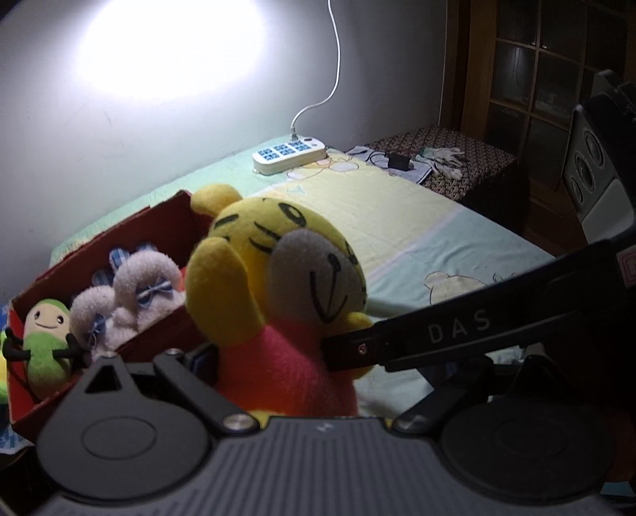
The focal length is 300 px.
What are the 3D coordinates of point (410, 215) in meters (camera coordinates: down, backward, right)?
(-0.087, -0.506, 0.146)

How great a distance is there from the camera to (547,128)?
1040mm

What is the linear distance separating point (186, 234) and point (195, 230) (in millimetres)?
14

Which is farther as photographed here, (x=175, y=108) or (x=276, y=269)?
(x=175, y=108)

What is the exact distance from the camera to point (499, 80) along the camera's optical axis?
109.5 centimetres

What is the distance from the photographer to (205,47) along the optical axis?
1.744 feet

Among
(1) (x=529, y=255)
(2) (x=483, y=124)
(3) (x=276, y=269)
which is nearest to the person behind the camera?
(3) (x=276, y=269)

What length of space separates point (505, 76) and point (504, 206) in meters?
0.699

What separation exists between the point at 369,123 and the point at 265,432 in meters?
1.169

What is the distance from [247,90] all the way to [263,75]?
0.067 meters

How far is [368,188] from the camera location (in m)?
0.578

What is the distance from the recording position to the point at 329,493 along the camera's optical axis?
0.132ft

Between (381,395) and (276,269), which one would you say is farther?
(381,395)

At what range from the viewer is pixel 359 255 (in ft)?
1.419

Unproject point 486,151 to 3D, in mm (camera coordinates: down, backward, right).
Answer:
(-500, -1107, 700)

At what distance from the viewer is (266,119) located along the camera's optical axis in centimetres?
77.2

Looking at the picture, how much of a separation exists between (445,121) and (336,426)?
1632mm

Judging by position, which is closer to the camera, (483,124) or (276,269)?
(276,269)

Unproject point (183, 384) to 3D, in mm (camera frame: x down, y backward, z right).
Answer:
(35, -73, -42)

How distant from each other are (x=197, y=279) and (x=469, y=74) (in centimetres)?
166.3

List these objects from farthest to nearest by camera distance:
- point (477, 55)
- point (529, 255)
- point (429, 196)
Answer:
point (477, 55) > point (429, 196) > point (529, 255)

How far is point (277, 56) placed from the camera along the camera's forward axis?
674mm

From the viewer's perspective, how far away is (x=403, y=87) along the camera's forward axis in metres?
1.068
